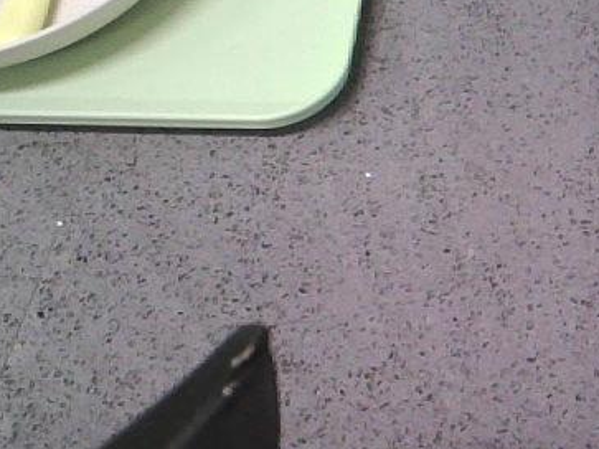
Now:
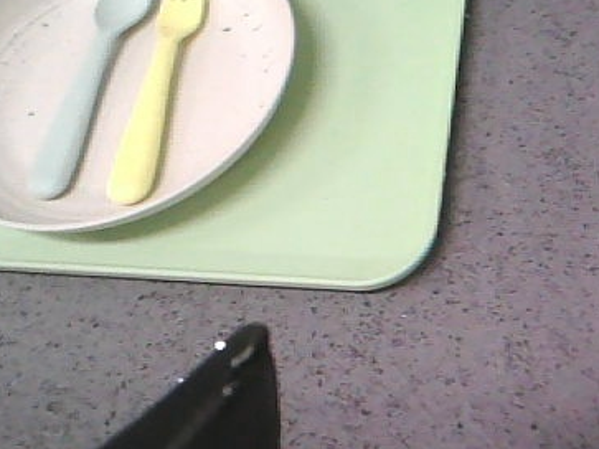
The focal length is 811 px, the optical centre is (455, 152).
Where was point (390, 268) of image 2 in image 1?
[296, 108]
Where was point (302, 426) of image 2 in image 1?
[195, 261]
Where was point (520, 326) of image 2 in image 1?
[436, 160]
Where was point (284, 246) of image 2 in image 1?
[183, 92]
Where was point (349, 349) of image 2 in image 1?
[249, 188]
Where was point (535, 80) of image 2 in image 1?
out of view
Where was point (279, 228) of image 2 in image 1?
[178, 76]
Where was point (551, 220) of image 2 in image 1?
[471, 64]
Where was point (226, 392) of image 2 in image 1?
on the gripper
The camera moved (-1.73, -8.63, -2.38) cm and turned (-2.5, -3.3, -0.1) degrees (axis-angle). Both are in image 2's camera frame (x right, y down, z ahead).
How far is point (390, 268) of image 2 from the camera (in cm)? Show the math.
Match in image 1: (296, 108)
Lens distortion: small
Without the rotation = (296, 108) rotated by (2.5, 3.3, 0.1) degrees = (344, 73)
Disparity in y = 73 - 268 = -195 px
Pixels from centre = 73 - 152 = -79 px
Depth = (focal length * move down - pixels from centre * move ahead) / disparity = (811 * (-8.63) - (-79) * (-2.38)) / (-195) = (-6998.93 - 188.02) / (-195) = -7186.95 / (-195) = 36.9 cm
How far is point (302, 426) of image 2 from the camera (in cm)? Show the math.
Match in image 1: (195, 261)
Lens distortion: small
Without the rotation = (195, 261) rotated by (2.5, 3.3, 0.1) degrees = (247, 223)
Disparity in y = 223 - 426 = -203 px
Pixels from centre = 223 - 152 = 71 px
Depth = (focal length * move down - pixels from centre * move ahead) / disparity = (811 * (-8.63) - 71 * (-2.38)) / (-203) = (-6998.93 - (-168.98)) / (-203) = -6829.95 / (-203) = 33.6 cm
